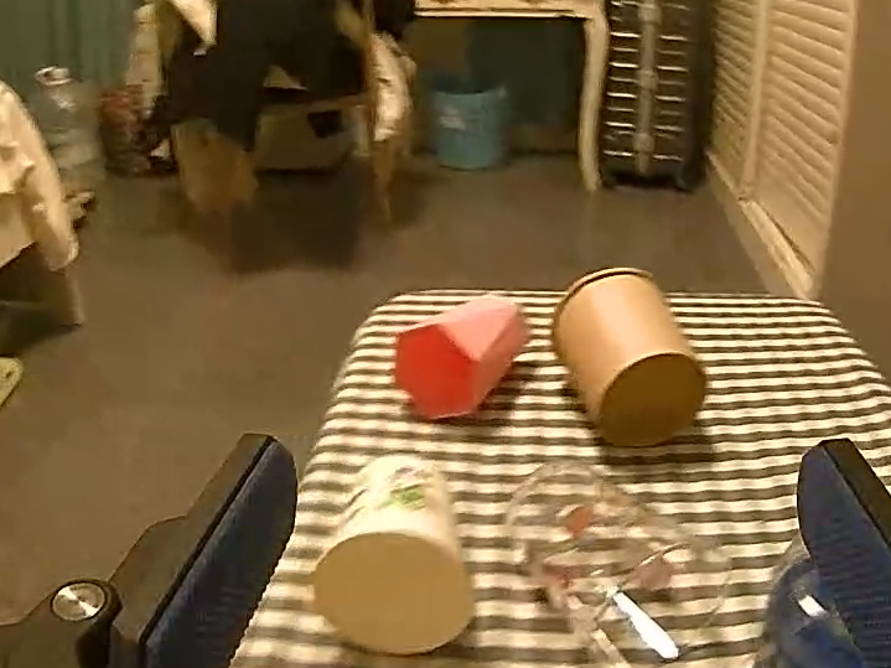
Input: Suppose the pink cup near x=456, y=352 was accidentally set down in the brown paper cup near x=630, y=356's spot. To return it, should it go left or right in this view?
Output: Left
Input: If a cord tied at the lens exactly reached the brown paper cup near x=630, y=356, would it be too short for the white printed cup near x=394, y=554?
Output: No
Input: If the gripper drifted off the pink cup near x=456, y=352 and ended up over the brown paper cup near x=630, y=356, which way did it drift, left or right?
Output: Right
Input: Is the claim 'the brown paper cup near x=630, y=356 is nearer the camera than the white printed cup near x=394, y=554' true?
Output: No
